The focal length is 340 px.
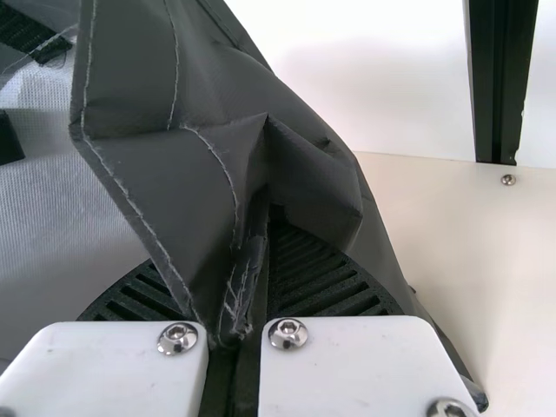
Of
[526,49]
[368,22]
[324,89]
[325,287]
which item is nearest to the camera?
[325,287]

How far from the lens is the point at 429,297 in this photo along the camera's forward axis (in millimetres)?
364

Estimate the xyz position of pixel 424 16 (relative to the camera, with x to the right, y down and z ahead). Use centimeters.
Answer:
(11.3, -14.8, 26.1)

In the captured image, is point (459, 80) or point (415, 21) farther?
point (459, 80)

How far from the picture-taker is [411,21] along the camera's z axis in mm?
269

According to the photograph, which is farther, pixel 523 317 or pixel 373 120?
pixel 373 120

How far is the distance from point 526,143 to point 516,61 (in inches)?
4.50

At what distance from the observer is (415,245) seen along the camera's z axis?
0.395 meters

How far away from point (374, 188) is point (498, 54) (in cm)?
21.7

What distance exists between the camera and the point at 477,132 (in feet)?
1.156

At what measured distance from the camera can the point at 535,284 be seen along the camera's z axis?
1.062 ft

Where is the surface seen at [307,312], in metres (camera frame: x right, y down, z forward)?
(0.007, 0.024, 0.080)

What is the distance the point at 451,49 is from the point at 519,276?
0.226 metres

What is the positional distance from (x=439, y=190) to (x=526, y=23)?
20.7 cm

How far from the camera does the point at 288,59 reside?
37.0 cm

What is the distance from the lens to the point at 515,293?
1.077 ft

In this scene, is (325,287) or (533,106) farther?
(533,106)

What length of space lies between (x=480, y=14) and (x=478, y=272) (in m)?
0.242

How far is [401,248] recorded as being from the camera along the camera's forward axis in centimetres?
40.1

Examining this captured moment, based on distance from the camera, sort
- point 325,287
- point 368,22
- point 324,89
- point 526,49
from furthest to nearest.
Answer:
point 324,89
point 368,22
point 526,49
point 325,287

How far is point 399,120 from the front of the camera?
15.33 inches

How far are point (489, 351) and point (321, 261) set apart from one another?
0.315 m

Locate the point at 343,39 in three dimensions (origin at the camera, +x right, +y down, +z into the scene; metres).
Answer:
(0.060, -0.156, 0.315)
